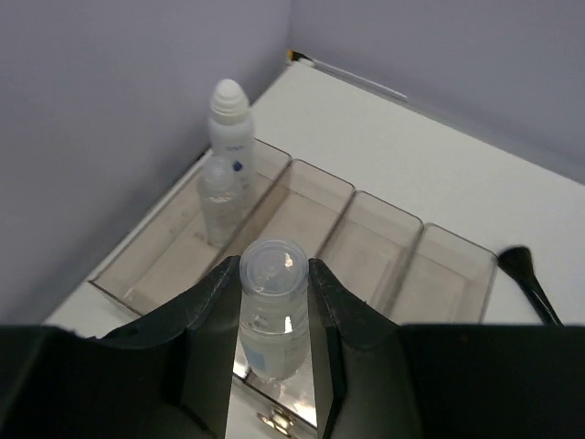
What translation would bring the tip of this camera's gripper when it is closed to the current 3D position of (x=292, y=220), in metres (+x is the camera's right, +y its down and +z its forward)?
(0.010, -0.022, 0.277)

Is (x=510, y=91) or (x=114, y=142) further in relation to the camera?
(x=510, y=91)

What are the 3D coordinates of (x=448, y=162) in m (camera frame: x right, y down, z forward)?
(0.223, -0.088, 0.497)

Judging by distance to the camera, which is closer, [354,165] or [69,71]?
[69,71]

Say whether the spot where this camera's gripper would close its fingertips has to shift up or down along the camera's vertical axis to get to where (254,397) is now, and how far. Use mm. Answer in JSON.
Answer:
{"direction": "down", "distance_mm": 136}

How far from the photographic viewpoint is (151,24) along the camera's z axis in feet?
1.129

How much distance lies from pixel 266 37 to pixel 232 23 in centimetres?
10.0

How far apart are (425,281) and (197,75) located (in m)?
0.366

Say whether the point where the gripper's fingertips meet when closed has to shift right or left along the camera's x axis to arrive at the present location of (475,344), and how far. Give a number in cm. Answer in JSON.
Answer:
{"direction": "right", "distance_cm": 2.3}

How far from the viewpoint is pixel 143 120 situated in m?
0.394

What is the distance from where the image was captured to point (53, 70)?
0.920 feet

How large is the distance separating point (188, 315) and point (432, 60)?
1.812 feet

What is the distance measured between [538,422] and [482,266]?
389 mm

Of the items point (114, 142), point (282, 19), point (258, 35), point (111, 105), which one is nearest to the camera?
point (111, 105)

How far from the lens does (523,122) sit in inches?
20.13

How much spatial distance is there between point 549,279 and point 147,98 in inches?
19.58

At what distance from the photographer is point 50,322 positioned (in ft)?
1.152

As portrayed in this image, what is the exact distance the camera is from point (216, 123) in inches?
12.68

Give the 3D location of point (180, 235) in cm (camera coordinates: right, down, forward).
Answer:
(-12.3, 1.2, 40.7)

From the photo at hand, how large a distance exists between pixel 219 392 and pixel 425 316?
31.3 centimetres

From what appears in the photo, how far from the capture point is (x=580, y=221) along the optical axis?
457 mm

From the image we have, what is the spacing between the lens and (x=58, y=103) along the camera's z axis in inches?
11.65

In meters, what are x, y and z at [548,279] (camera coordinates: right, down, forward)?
(0.301, 0.063, 0.408)

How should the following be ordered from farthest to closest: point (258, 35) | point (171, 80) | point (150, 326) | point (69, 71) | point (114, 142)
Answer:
point (258, 35)
point (171, 80)
point (114, 142)
point (69, 71)
point (150, 326)

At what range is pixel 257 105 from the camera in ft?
1.764

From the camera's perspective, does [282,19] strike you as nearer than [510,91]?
No

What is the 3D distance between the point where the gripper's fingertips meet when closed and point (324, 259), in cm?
25.8
